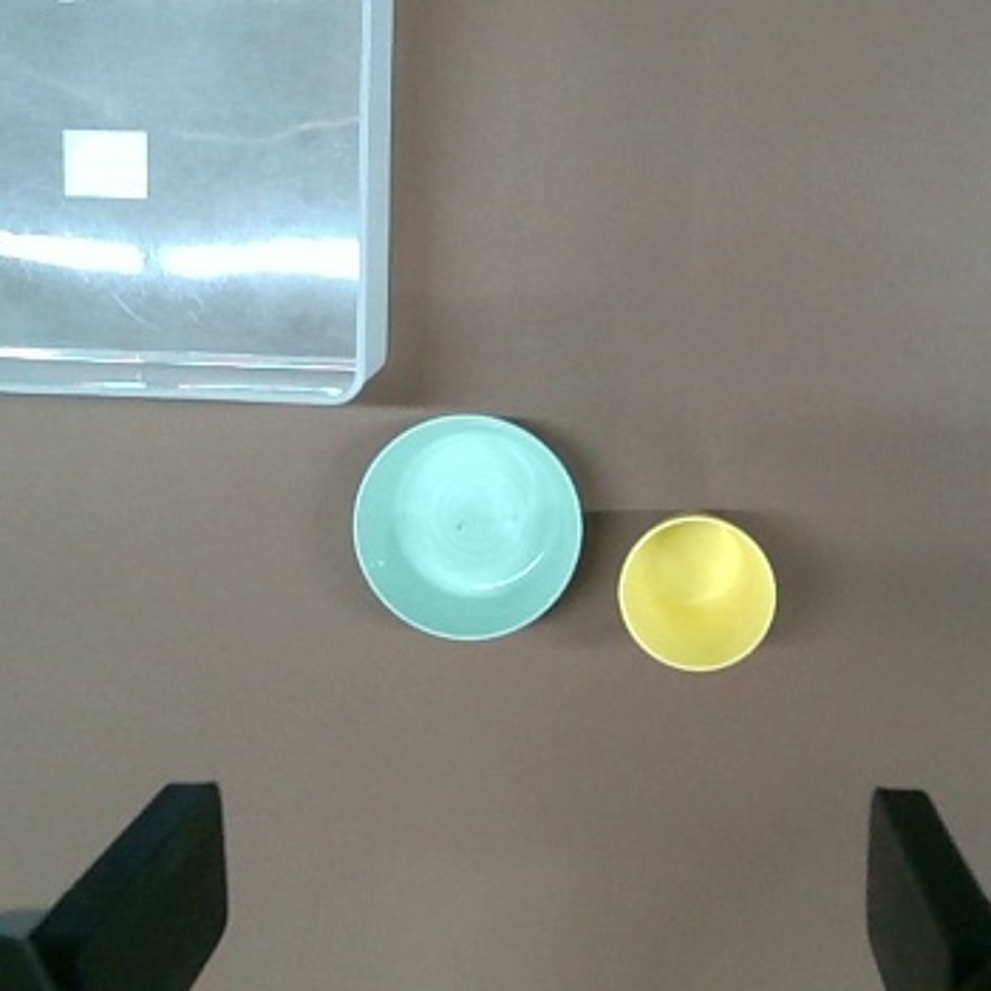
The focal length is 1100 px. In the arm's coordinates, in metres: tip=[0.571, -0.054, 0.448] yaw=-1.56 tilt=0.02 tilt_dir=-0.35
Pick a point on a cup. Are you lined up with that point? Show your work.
Cup: at (697, 593)
Spot straight below the gripper: (591, 498)
Offset right in the picture ≈ 0.057 m
Offset up in the picture ≈ -0.052 m
Picture right, in the arm's axes = (cos(yaw), sin(yaw)) = (cos(-1.56), sin(-1.56)) = (0.011, -1.000)
Picture up, in the arm's axes = (-sin(yaw), cos(yaw)) = (1.000, 0.011)
Move = offset right × picture right + offset up × picture up = 0.057 × (0.011, -1.000) + (-0.052) × (1.000, 0.011) = (-0.051, -0.058) m
Target = tip + move = (0.571, -0.054) + (-0.051, -0.058) = (0.520, -0.112) m
Distance to move = √((-0.051)² + (-0.058)²) = 0.077 m
Lined up (within 0.02 m)? 0.077 ≥ 0.02, so no
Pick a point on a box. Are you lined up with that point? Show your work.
Box: at (375, 145)
Spot straight below the gripper: (591, 498)
Offset right in the picture ≈ -0.101 m
Offset up in the picture ≈ 0.183 m
Picture right, in the arm's axes = (cos(yaw), sin(yaw)) = (cos(-1.56), sin(-1.56)) = (0.011, -1.000)
Picture up, in the arm's axes = (-sin(yaw), cos(yaw)) = (1.000, 0.011)
Move = offset right × picture right + offset up × picture up = -0.101 × (0.011, -1.000) + 0.183 × (1.000, 0.011) = (0.182, 0.103) m
Target = tip + move = (0.571, -0.054) + (0.182, 0.103) = (0.753, 0.049) m
Distance to move = √(0.182² + 0.103²) = 0.209 m
Lined up (within 0.02 m)? 0.209 ≥ 0.02, so no
